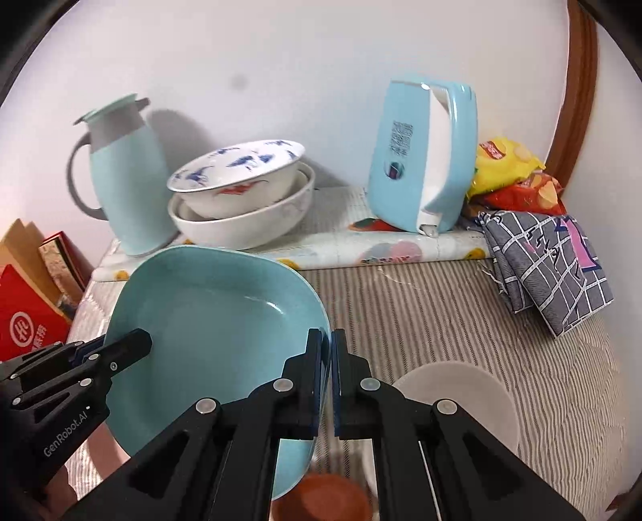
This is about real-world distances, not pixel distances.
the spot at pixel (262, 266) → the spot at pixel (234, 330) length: 47 mm
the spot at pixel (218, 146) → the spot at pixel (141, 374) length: 354 mm
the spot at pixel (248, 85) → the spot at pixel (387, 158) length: 232 mm
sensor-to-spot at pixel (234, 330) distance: 149 mm
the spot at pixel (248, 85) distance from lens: 271 mm
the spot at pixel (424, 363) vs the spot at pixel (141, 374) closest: the spot at pixel (141, 374)
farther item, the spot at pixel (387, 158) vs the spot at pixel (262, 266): the spot at pixel (387, 158)
